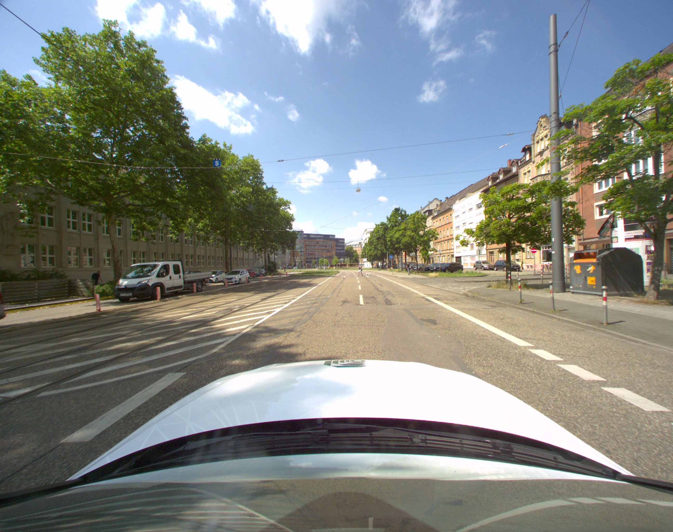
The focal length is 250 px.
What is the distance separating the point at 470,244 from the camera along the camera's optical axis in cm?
1515

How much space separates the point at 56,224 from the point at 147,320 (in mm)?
25400

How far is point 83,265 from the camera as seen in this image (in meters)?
25.0

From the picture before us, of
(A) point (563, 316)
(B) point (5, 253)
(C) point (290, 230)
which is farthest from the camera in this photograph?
(C) point (290, 230)

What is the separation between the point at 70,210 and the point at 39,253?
4909 mm

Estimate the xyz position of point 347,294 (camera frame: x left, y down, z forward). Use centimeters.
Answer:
(-31, 160, 1339)

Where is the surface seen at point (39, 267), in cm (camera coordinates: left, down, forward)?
(2579, 21, 2155)

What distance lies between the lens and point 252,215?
99.4ft

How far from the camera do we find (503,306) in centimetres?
938

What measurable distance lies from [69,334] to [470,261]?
5922 centimetres

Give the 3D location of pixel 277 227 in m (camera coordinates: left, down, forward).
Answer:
(11.86, -6.86, 46.74)

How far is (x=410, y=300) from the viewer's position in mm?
11154

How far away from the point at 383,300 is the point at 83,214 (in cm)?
3197

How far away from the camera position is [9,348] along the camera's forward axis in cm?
538

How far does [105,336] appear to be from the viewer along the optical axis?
610 centimetres

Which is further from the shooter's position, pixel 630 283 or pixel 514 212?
pixel 514 212

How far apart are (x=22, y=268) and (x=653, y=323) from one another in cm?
3593

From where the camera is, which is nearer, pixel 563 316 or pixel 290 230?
pixel 563 316

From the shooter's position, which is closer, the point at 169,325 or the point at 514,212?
the point at 169,325

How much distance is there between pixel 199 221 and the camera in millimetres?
25757

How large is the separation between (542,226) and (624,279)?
14.7 ft

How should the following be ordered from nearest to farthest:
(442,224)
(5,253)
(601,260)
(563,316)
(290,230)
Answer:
(563,316)
(601,260)
(5,253)
(290,230)
(442,224)

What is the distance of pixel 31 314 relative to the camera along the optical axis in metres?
10.8
